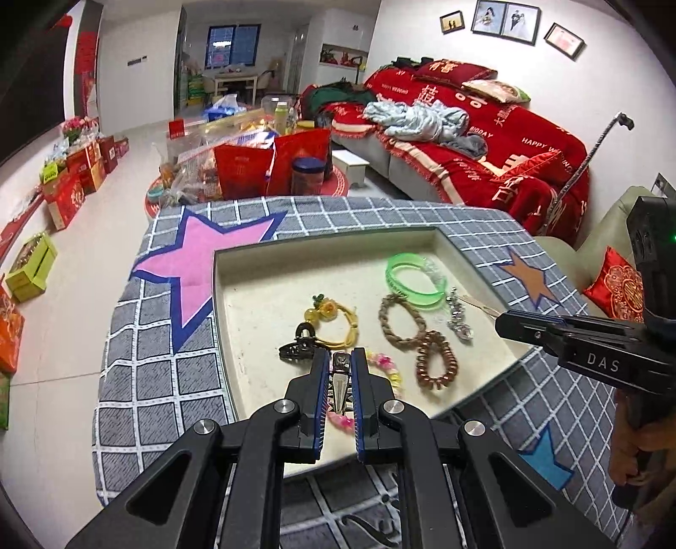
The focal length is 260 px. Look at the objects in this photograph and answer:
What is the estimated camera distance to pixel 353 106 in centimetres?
195.6

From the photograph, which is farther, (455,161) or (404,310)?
(455,161)

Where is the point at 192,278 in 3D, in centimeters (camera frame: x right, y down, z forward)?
(-16.2, -1.1, 25.2)

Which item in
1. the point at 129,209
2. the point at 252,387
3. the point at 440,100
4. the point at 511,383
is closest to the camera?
the point at 252,387

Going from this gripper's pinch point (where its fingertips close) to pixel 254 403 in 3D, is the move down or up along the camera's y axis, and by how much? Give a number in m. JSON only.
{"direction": "down", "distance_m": 0.053}

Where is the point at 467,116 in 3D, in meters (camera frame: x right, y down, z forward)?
(0.890, -1.222, 1.385)

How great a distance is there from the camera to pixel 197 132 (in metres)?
0.632

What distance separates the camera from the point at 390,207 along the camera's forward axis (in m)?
0.428

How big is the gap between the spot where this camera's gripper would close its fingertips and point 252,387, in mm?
100

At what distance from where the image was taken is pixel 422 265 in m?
0.317

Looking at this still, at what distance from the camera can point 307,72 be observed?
3506 millimetres

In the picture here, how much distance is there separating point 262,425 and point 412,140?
1.611 meters

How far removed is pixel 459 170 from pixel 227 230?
3.849 feet

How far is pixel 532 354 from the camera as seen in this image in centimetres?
25.7

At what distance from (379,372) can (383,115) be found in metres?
1.713

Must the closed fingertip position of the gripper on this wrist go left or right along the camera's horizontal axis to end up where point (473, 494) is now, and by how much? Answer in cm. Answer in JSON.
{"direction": "right", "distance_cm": 3.3}

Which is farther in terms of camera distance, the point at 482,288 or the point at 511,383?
the point at 482,288

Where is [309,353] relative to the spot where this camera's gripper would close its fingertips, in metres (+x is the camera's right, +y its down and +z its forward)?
(-0.025, 0.017, 0.075)

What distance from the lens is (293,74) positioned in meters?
4.027

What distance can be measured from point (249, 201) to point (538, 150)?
1677mm

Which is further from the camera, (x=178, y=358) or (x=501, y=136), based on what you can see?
(x=501, y=136)

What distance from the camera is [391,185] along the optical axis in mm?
1778

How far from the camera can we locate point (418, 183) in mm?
1306

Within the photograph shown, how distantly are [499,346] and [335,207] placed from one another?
306 mm

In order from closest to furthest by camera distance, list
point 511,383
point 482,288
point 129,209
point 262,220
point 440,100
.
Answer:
1. point 511,383
2. point 482,288
3. point 262,220
4. point 129,209
5. point 440,100

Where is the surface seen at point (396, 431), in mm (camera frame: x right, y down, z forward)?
(17, 44, 70)

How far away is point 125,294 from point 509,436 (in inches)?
16.77
